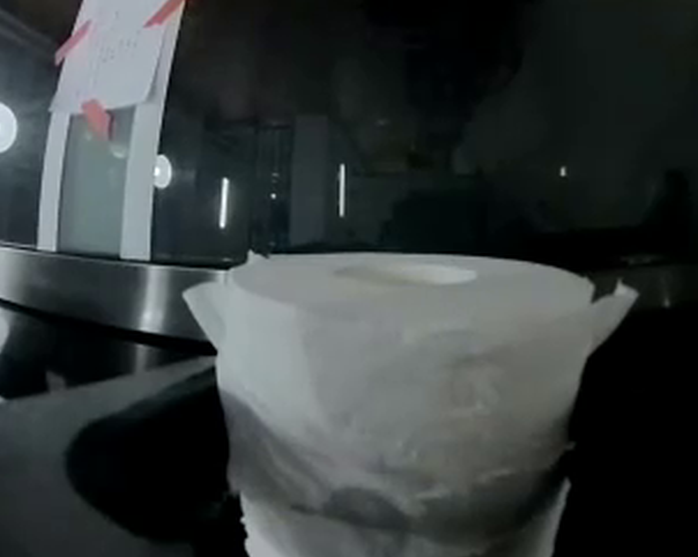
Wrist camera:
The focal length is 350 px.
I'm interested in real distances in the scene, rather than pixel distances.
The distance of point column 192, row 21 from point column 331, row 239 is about 14.6 inches.
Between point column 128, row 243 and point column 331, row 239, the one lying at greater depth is point column 128, row 243.
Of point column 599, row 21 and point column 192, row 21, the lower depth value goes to point column 599, row 21.
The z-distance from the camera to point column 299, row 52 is 14.5 inches.
